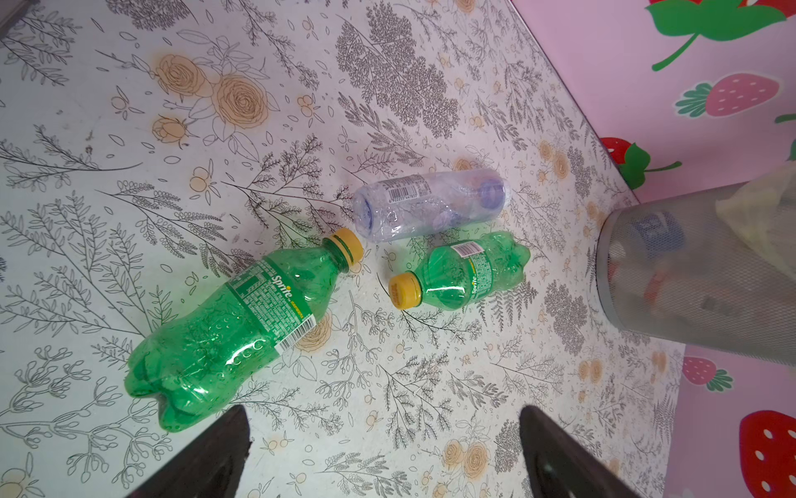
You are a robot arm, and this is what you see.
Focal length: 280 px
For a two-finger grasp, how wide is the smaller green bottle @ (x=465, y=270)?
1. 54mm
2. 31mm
1.
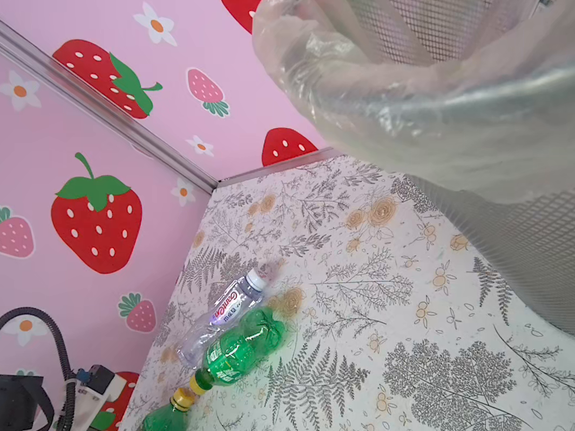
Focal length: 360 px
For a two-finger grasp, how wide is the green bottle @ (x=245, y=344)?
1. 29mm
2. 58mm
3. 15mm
2.
